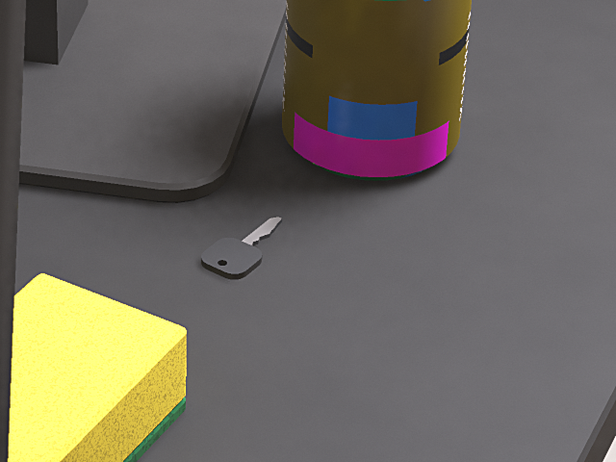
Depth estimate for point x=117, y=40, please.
The camera is 111.5 cm from point x=117, y=40.

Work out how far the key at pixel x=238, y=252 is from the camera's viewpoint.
Somewhere near 99.8 cm.

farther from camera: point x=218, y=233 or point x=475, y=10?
I'd go with point x=475, y=10.

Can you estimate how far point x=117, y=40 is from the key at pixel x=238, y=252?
Approximately 16.2 cm.

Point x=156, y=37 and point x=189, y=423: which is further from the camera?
Looks like point x=156, y=37.

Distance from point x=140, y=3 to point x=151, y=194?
roughly 14.9 cm

